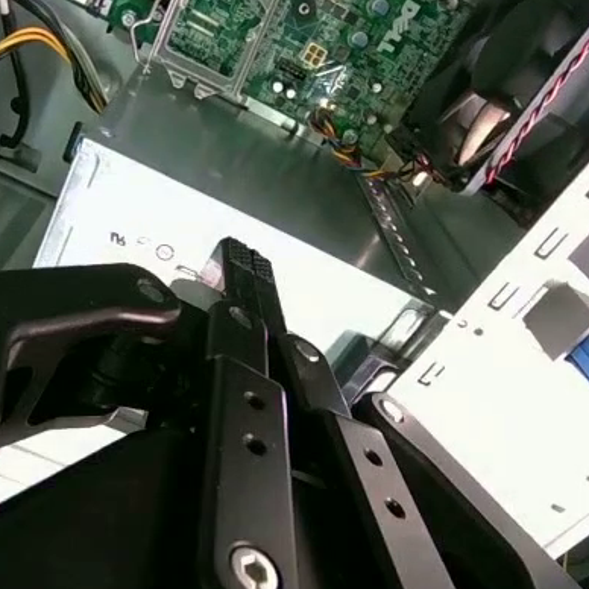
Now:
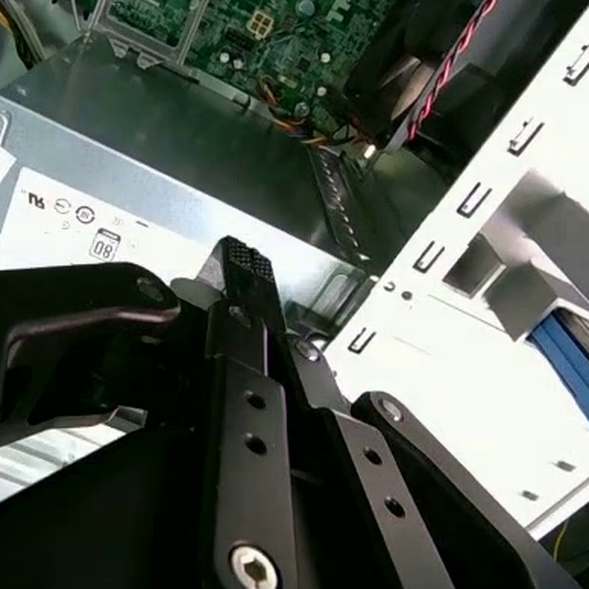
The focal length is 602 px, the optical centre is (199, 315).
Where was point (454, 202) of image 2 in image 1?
[531, 245]
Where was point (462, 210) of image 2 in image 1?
[538, 252]
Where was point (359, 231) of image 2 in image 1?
[420, 263]
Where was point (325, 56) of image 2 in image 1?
[377, 86]
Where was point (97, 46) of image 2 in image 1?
[156, 76]
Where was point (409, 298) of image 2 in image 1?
[480, 334]
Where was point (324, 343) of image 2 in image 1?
[391, 375]
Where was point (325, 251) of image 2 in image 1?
[392, 284]
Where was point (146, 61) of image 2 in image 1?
[203, 91]
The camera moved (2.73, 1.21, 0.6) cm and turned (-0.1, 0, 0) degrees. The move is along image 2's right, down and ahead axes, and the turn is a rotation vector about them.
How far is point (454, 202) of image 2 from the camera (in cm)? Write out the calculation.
Same point in image 1: (531, 245)
Lens distortion: small
Without the rotation = (531, 245) rotated by (0.1, 0, 0) degrees = (531, 244)
Shift in x = 531 - 454 = 77 px
Pixels from centre = 531 - 199 = 332 px
Depth = (focal length * move right - pixels from centre * move ahead) / shift = (602 * 2.73 - 332 * 0.6) / 77 = (1643.46 - 199.2) / 77 = 1444.26 / 77 = 18.8 cm
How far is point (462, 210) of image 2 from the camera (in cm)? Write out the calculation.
Same point in image 1: (538, 252)
Lens distortion: small
Without the rotation = (538, 252) rotated by (0.1, 0, 0) degrees = (538, 251)
Shift in x = 538 - 462 = 76 px
Pixels from centre = 538 - 199 = 339 px
Depth = (focal length * move right - pixels from centre * move ahead) / shift = (602 * 2.73 - 339 * 0.6) / 76 = (1643.46 - 203.4) / 76 = 1440.06 / 76 = 18.9 cm
